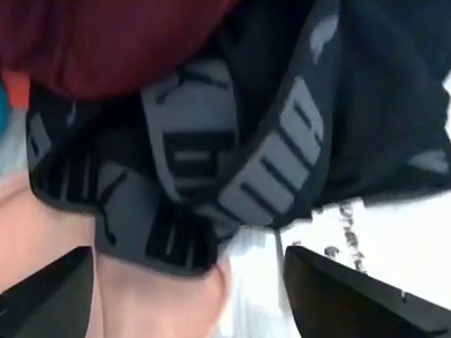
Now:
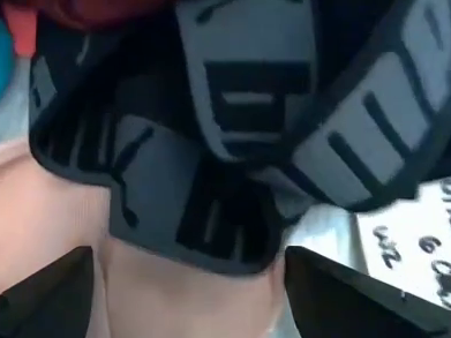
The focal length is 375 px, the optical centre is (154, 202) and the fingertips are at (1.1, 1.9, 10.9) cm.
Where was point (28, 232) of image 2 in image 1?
[27, 252]
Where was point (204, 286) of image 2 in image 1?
[166, 288]
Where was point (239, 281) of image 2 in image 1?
[191, 283]
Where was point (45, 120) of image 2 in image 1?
[42, 165]
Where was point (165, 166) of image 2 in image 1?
[137, 201]
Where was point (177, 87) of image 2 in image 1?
[144, 144]
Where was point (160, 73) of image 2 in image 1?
[132, 133]
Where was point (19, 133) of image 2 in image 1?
[14, 170]
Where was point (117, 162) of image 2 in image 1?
[100, 196]
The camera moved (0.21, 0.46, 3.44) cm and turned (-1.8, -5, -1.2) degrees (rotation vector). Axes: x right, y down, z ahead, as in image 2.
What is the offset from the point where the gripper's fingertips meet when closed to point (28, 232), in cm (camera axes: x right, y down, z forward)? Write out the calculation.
In image 1: (27, 252)
Lens distortion: small
With the camera's turn undone = (27, 252) rotated by (1.8, 5, 1.2) degrees = (62, 237)
Disparity in x = 62 − 28 = 34 px
Pixels from centre = 62 − 154 = -92 px
Depth = (focal length × move right − pixels from centre × move ahead) / disparity = (375 × 0.21 − (-92) × 3.44) / 34 = (78.75 − (-316.48)) / 34 = 395.23 / 34 = 11.6 cm
Right of the camera = (x − centre x) × depth / focal length = (28 − 154) × 11.6 / 375 = -3.9 cm
Down from the camera = (y − centre y) × depth / focal length = (232 − 202) × 11.6 / 375 = 0.9 cm
From the fingertips = (right, down, depth) − fingertips = (-3.9, 0.9, 11.6) − (1.1, 1.9, 10.9) = (-5.0, -1.0, 0.7) cm
If I closed now, would that point be between the fingertips? maybe
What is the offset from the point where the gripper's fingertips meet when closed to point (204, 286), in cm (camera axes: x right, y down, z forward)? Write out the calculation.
In image 1: (166, 288)
Lens distortion: small
With the camera's turn undone = (166, 288) rotated by (1.8, 5, 1.2) degrees = (197, 277)
Disparity in y = 277 − 286 = -9 px, too small to triangulate
Estimated depth ≈ 11.6 cm
Right of the camera = (x − centre x) × depth / focal length = (204 − 154) × 11.6 / 375 = 1.5 cm
Down from the camera = (y − centre y) × depth / focal length = (286 − 202) × 11.6 / 375 = 2.6 cm
From the fingertips = (right, down, depth) − fingertips = (1.5, 2.6, 11.6) − (1.1, 1.9, 10.9) = (0.4, 0.7, 0.7) cm
If I closed now, would that point be between the fingertips? yes
